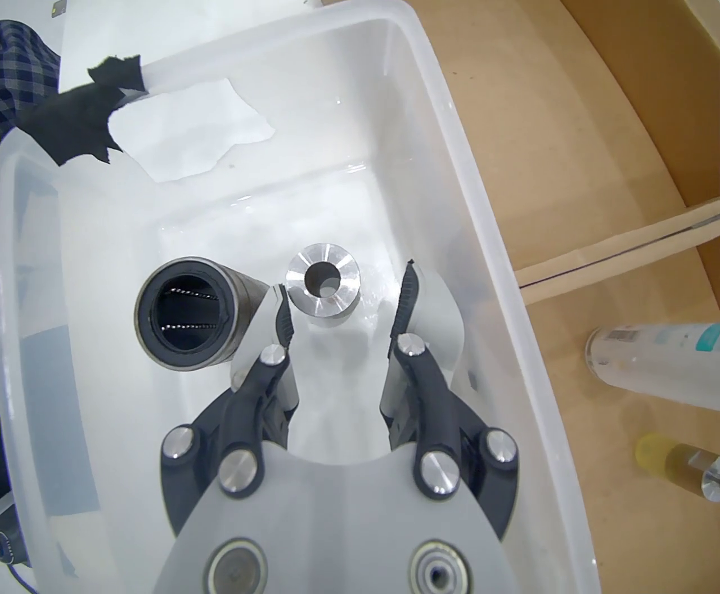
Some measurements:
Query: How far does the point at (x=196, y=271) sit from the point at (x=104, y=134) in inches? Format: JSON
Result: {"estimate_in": 3.2}
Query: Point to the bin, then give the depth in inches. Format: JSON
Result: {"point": [477, 224], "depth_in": 3.4}
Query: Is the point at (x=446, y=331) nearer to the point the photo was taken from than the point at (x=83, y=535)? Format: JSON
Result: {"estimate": true}
